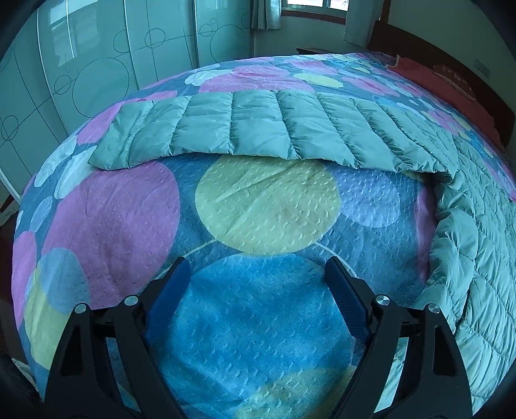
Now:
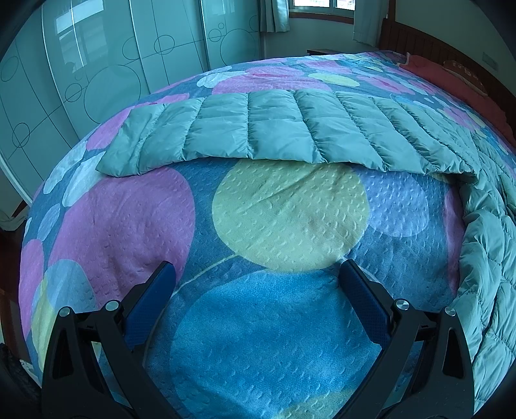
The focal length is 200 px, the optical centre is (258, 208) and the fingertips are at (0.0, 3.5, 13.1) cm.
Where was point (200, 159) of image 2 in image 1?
[185, 154]
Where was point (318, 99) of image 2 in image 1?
[298, 100]
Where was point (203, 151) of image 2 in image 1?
[188, 147]
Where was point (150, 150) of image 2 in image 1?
[140, 145]
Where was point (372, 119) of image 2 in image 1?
[349, 120]
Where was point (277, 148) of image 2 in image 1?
[256, 144]
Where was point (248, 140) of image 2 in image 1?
[230, 138]
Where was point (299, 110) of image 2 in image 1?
[280, 110]
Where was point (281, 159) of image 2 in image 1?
[258, 155]
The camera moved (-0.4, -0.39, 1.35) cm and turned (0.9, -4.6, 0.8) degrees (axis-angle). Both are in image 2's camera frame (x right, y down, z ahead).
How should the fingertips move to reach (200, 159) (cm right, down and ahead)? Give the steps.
In image 1: (185, 154)
Lens distortion: small
With the camera's turn undone = (185, 154) rotated by (-0.9, 4.6, -0.8) degrees = (202, 160)
Shift in x = 202 − 200 = 2 px, too small to triangulate
Estimated depth ≈ 15.7 cm
Right of the camera ≈ -4.8 cm
Down from the camera ≈ -4.1 cm
Offset = (right, down, depth) − fingertips = (-4.8, -4.1, 15.7) − (0.0, 3.5, 13.1) = (-4.8, -7.6, 2.6) cm
Between the fingers? no
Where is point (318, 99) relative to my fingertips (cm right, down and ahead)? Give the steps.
In image 1: (298, 100)
Lens distortion: too large to triangulate
Estimated depth ≈ 19.1 cm
Right of the camera ≈ 6.7 cm
Down from the camera ≈ -12.1 cm
Offset = (right, down, depth) − fingertips = (6.7, -12.1, 19.1) − (0.0, 3.5, 13.1) = (6.7, -15.6, 6.0) cm
Between the fingers? no
